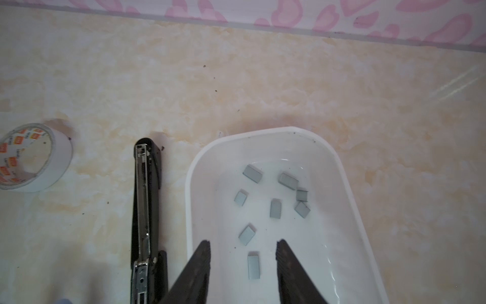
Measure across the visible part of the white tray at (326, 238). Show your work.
True size ≈ 16.3 cm
Opposite edges: (186, 220), (359, 214)
Apparent size = √((359 − 186)² + (220 − 214)²) = 173 px
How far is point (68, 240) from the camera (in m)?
0.221
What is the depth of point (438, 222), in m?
0.217
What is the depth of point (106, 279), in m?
0.207
